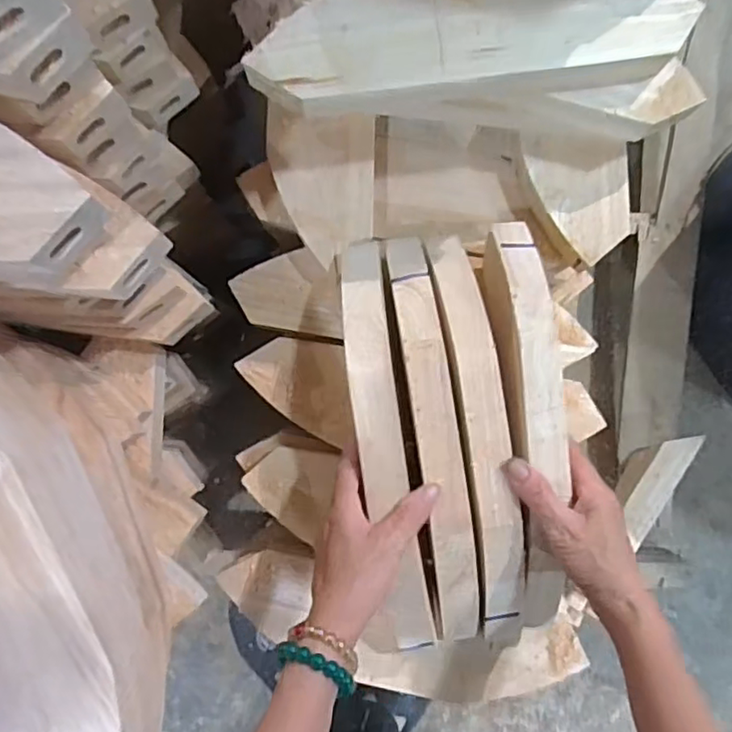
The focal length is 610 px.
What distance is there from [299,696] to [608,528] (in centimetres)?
23.2

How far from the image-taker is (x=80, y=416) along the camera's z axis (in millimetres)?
416

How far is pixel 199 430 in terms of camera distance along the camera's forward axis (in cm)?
92.4

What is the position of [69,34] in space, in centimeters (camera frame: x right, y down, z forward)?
(-15.9, -17.8, 32.8)

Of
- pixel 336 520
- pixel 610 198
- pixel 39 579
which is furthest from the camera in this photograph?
pixel 610 198

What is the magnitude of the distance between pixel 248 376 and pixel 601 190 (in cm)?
35.0

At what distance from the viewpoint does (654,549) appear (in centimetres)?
89.4

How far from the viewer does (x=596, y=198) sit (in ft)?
1.73

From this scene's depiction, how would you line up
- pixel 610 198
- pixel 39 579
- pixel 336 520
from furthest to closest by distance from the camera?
pixel 610 198
pixel 336 520
pixel 39 579

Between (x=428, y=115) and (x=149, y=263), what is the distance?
242mm

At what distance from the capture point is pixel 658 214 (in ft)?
2.83

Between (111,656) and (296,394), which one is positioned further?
(296,394)

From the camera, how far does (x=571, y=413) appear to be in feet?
1.78

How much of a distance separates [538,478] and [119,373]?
34.8cm

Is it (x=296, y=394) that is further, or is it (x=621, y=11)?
(x=296, y=394)

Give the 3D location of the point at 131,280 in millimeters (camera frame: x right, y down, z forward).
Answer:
(-147, -53, 381)

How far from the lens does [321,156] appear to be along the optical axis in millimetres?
531

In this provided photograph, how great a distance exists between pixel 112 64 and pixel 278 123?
13.7cm

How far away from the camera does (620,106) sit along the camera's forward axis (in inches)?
18.67

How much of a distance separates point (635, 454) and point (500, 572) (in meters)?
0.47

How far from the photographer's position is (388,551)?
41.9 centimetres

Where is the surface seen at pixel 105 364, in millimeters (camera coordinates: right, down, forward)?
(-219, -1, 510)

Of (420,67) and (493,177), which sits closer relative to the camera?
(420,67)
